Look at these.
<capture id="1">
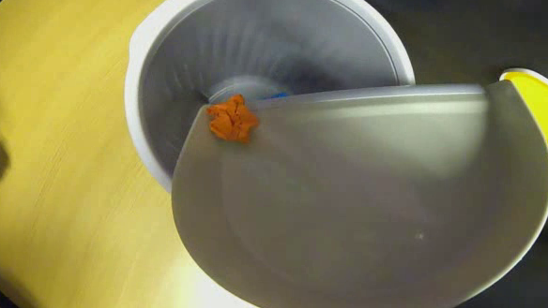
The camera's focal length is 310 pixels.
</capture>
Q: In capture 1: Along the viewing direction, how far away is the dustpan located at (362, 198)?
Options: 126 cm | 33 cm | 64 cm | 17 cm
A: 17 cm
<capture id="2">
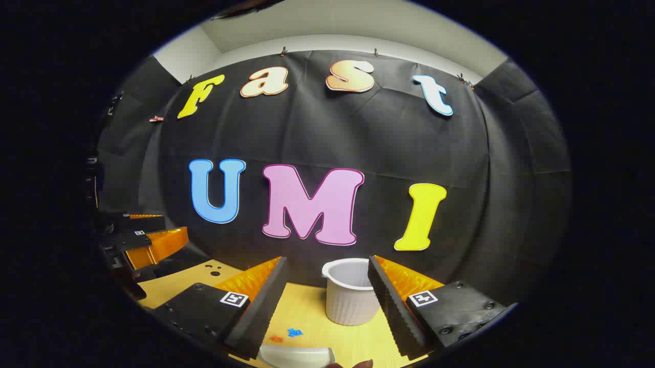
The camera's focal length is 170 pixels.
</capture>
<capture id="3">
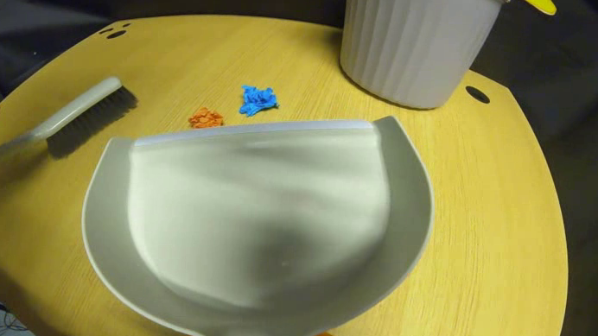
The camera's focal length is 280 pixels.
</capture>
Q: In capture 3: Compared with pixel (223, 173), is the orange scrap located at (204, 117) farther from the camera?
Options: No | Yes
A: Yes
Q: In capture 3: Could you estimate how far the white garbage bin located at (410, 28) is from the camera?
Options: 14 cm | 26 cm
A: 26 cm
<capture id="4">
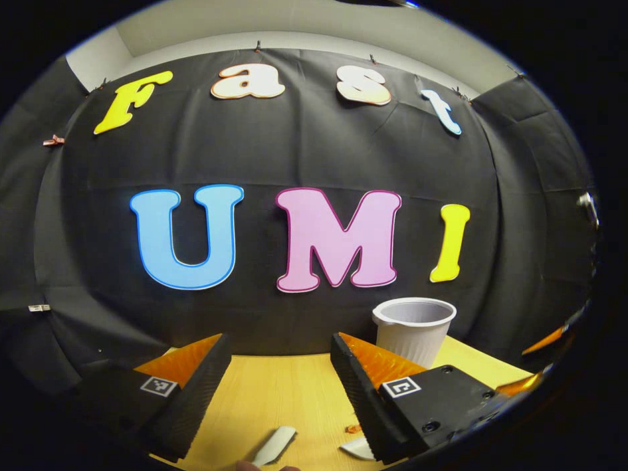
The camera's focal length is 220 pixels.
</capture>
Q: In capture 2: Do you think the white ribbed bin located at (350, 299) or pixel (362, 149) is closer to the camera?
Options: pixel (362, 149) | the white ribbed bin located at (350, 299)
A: the white ribbed bin located at (350, 299)
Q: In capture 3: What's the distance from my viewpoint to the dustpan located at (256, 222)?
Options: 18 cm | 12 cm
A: 18 cm
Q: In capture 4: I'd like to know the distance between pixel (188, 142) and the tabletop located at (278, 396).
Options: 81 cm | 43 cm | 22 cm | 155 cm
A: 81 cm
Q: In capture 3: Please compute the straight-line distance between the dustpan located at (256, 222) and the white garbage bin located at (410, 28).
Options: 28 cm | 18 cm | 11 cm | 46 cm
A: 28 cm
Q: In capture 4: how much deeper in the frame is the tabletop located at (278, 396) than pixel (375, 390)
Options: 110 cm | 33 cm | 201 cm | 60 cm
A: 33 cm
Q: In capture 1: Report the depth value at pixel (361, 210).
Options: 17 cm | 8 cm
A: 17 cm
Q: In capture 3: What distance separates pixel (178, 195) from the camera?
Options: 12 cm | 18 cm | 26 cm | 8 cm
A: 18 cm
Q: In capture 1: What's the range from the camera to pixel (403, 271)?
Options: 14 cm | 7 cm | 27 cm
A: 14 cm
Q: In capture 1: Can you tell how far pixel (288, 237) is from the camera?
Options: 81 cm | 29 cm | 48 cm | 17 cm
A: 17 cm
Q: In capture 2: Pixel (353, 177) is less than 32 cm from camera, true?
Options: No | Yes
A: No
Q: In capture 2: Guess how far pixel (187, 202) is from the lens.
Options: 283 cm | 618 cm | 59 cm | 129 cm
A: 59 cm
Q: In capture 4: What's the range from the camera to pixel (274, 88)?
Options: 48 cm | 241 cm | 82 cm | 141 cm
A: 48 cm
